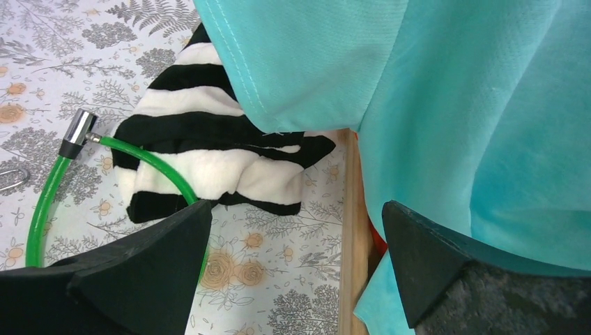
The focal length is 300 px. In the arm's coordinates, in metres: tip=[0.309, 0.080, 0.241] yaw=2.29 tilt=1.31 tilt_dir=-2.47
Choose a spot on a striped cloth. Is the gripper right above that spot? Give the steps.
Striped cloth: pixel (217, 160)
Going straight down, the gripper lands at: (266, 267)
Error right in the image ≈ -0.064 m
Error up in the image ≈ 0.107 m
Image right, in the arm's axes = (cos(yaw), sin(yaw)) = (cos(2.29), sin(2.29)) = (-0.659, 0.752)
Image up, in the arm's axes = (-sin(yaw), cos(yaw)) = (-0.752, -0.659)
Move = error right × image right + error up × image up = -0.064 × (-0.659, 0.752) + 0.107 × (-0.752, -0.659) = (-0.038, -0.119) m
Target = tip + move = (0.309, 0.080) + (-0.038, -0.119) = (0.271, -0.039) m
Distance to move = √((-0.038)² + (-0.119)²) = 0.125 m
Lined up (within 0.02 m)? 0.125 ≥ 0.02, so no
